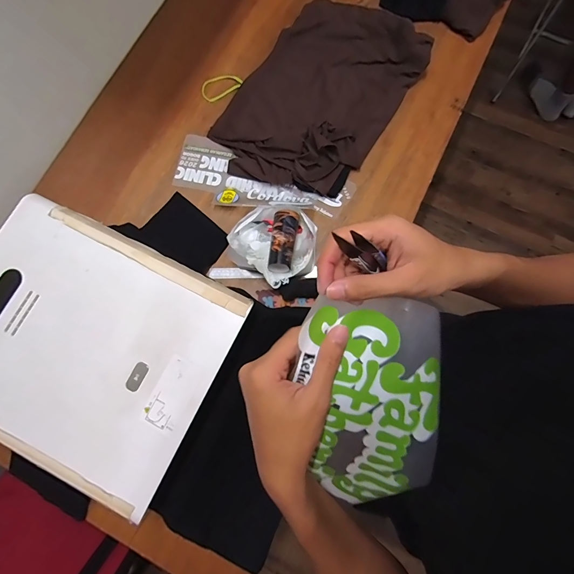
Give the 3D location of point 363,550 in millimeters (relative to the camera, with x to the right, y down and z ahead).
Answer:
(73, 249, 310)

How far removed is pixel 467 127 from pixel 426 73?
1.039m

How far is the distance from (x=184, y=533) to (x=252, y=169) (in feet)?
2.564

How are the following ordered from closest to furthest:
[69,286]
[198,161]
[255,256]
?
[69,286], [255,256], [198,161]

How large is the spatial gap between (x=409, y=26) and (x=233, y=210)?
2.081ft

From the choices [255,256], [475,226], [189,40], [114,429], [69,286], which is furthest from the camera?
[475,226]

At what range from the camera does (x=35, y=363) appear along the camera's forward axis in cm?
57.2

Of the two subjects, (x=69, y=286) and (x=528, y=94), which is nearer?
(x=69, y=286)

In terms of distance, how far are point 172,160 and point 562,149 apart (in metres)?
1.942

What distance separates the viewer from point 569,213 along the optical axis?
1.647 m

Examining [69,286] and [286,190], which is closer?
[69,286]

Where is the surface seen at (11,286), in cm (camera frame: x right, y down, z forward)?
(-51.0, 0.0, 60.8)

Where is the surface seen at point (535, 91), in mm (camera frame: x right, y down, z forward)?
(1286, -1010, 1703)

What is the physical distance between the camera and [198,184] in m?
0.830

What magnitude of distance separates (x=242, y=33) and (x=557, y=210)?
5.512 feet

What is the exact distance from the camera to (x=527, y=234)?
1600mm

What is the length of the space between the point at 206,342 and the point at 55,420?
0.912ft

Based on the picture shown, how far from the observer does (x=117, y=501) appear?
531 millimetres

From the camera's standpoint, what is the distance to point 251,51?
36.37 inches

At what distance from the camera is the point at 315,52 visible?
33.25 inches

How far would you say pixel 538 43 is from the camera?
173.6 cm

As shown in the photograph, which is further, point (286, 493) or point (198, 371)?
point (198, 371)

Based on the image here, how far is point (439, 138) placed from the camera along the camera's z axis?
83.0cm
